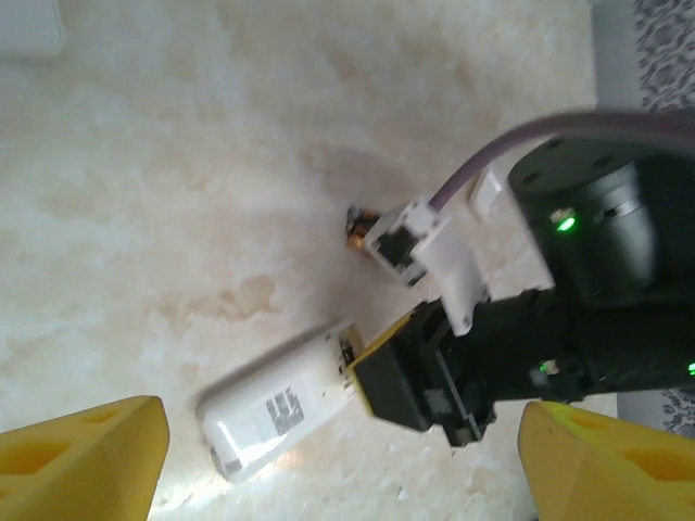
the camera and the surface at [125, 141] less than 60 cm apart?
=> Yes.
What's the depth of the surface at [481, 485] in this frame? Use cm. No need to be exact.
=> Estimated at 42 cm.
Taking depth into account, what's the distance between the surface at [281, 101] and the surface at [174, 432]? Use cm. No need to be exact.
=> They're about 23 cm apart.
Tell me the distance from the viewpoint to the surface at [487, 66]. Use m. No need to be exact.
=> Roughly 0.46 m.
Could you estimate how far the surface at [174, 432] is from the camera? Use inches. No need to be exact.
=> Depth: 10 in.
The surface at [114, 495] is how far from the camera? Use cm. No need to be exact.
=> I'd say 7 cm.
